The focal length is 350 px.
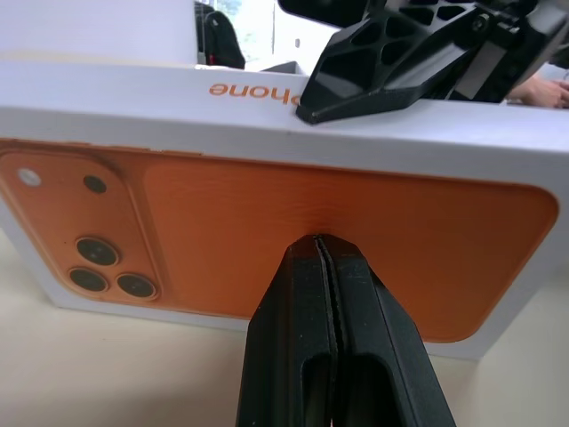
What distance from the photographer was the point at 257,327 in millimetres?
65

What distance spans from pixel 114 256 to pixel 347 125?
89mm

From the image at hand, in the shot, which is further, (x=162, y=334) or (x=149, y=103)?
(x=162, y=334)

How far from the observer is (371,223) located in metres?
0.095

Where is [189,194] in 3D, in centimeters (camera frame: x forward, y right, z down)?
(9.8, -2.7, -0.6)

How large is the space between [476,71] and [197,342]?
14.6 centimetres

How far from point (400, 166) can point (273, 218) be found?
1.44 inches

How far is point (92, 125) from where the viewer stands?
8.8cm

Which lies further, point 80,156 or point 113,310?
point 113,310

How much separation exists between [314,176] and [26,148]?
8.0 cm

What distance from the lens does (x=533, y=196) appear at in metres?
0.084

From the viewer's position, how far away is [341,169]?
0.086 m

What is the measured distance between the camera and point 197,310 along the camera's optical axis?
0.133 m

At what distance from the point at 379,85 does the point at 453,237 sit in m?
0.045

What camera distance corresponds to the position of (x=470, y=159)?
3.15 inches

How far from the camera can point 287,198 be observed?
0.308 feet

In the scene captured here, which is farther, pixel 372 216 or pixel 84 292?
pixel 84 292

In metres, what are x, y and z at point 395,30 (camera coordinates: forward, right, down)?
(0.098, 0.031, -0.052)

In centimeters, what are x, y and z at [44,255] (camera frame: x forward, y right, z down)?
(12.5, -8.8, 1.5)

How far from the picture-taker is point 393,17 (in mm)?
98

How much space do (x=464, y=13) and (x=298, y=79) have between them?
0.057 metres
